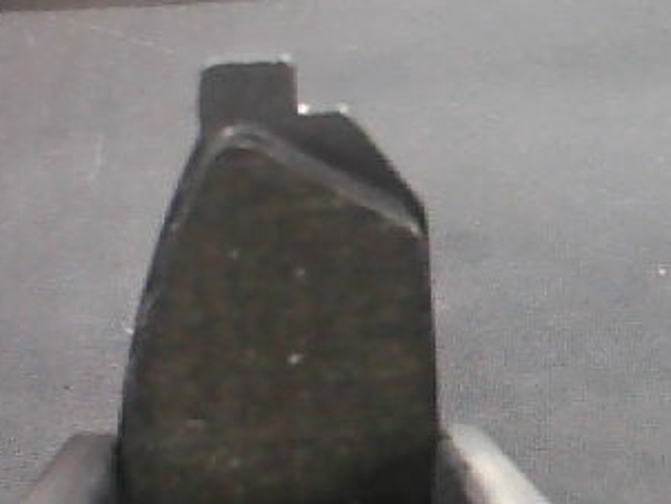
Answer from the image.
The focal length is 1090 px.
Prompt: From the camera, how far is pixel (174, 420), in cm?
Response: Approximately 11.9 centimetres.

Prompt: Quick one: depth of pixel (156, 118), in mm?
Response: Estimated at 703 millimetres.

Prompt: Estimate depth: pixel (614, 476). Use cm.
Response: Depth: 45.2 centimetres.

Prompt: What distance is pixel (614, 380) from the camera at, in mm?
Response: About 499 millimetres.

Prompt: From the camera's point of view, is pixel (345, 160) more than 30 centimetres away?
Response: no

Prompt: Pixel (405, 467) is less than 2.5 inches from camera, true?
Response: no

